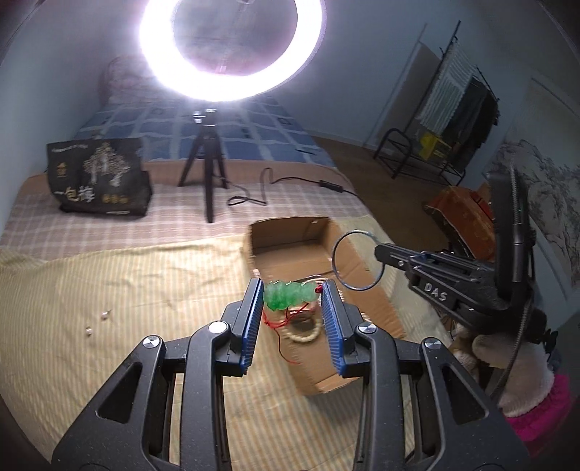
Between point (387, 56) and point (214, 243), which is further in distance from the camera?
point (387, 56)

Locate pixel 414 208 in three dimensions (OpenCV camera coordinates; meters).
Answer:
(0.966, -0.152, 1.545)

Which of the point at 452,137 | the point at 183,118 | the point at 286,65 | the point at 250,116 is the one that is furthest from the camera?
the point at 452,137

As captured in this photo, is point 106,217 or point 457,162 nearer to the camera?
point 106,217

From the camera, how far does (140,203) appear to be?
0.33 metres

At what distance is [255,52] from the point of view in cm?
25.3

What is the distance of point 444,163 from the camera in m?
2.00

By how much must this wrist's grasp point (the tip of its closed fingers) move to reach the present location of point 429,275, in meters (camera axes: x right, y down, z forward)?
(0.102, 0.000, 0.009)

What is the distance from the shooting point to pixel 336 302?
95 millimetres

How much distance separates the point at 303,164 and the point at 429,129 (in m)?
1.73

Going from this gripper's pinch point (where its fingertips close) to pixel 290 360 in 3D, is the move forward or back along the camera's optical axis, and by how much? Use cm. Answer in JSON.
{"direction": "forward", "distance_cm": 10.8}

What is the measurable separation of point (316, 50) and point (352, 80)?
1663 mm

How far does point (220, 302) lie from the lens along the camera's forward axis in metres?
0.30

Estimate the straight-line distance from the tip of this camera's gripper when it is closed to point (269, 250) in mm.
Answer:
260

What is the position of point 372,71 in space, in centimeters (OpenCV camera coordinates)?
(71.0, -135.6, 149.5)

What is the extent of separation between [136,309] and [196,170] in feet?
1.17

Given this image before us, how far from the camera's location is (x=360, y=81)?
1.56 m

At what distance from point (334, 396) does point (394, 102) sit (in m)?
2.35

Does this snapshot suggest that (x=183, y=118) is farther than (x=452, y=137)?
No

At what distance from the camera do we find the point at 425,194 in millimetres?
1849

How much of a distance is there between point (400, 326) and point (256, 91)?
0.43 meters

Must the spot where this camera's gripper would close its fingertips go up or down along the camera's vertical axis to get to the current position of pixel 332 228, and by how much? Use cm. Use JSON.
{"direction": "up", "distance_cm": 3.5}

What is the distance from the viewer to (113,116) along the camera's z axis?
0.61m

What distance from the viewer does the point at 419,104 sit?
57.16 inches

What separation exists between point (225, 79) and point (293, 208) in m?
0.31

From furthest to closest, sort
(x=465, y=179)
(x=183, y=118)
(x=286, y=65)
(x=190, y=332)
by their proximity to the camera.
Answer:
(x=465, y=179) → (x=183, y=118) → (x=286, y=65) → (x=190, y=332)

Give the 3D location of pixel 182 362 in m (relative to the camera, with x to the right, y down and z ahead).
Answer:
(-0.038, 0.047, 0.062)
